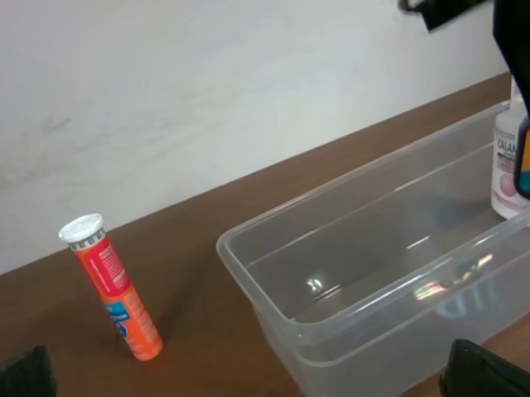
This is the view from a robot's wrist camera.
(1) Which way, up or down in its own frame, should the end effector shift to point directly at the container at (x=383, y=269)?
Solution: Move down.
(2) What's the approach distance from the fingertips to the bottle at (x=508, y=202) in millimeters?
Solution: Around 271 mm to go.
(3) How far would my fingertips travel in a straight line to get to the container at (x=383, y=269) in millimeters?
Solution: Distance is 300 mm.
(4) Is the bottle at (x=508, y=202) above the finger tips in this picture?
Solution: Yep.
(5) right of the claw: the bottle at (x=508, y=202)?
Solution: Yep
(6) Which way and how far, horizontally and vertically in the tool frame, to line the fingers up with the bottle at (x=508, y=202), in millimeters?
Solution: Move 236 mm right and 77 mm down.
